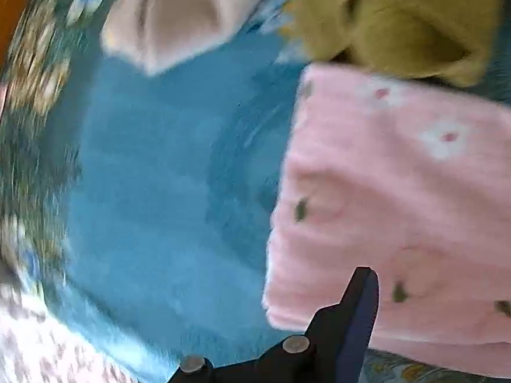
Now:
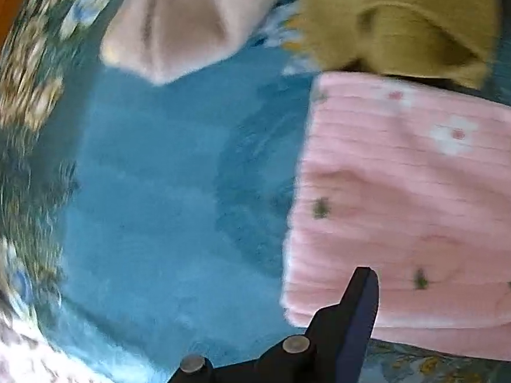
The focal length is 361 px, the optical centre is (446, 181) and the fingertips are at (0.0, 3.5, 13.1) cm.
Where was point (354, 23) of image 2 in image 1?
[339, 13]
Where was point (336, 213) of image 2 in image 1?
[316, 216]
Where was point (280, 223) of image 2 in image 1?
[265, 220]
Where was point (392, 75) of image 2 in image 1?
[378, 70]
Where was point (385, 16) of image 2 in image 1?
[370, 6]
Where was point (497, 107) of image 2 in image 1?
[496, 108]
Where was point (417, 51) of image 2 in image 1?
[403, 46]
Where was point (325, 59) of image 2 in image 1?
[316, 48]
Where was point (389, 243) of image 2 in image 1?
[370, 251]
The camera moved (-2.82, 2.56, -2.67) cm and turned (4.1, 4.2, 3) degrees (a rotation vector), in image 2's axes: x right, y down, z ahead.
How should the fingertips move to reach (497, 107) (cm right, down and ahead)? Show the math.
Same point in image 1: (496, 108)
Lens distortion: small
With the camera's turn undone = (496, 108) rotated by (-4.1, -4.2, -3) degrees = (466, 133)
Shift in x = 466 - 497 = -31 px
Pixels from centre = 466 - 446 = 20 px
Depth = (focal length * move right - pixels from centre * move ahead) / shift = (361 * (-2.82) - 20 * (-2.67)) / (-31) = (-1018.02 - (-53.4)) / (-31) = -964.62 / (-31) = 31.1 cm
Right of the camera = (x - centre x) * depth / focal length = (497 - 446) * 31.1 / 361 = 4.4 cm
Down from the camera = (y - centre y) * depth / focal length = (107 - 181) * 31.1 / 361 = -6.4 cm
Offset = (right, down, depth) - fingertips = (4.4, -6.4, 31.1) - (0.0, 3.5, 13.1) = (4.4, -9.9, 18.0) cm
If I closed now, would that point be between the fingertips? no
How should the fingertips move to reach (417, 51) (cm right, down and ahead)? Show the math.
Same point in image 1: (403, 46)
Lens distortion: small
With the camera's turn undone = (403, 46) rotated by (-4.1, -4.2, -3) degrees = (371, 76)
Shift in x = 371 - 417 = -46 px
Pixels from centre = 371 - 446 = -75 px
Depth = (focal length * move right - pixels from centre * move ahead) / shift = (361 * (-2.82) - (-75) * (-2.67)) / (-46) = (-1018.02 - 200.25) / (-46) = -1218.27 / (-46) = 26.5 cm
Right of the camera ≈ -2.2 cm
Down from the camera ≈ -10.0 cm
Offset = (right, down, depth) - fingertips = (-2.2, -10.0, 26.5) - (0.0, 3.5, 13.1) = (-2.2, -13.5, 13.4) cm
If I closed now, would that point be between the fingertips? no
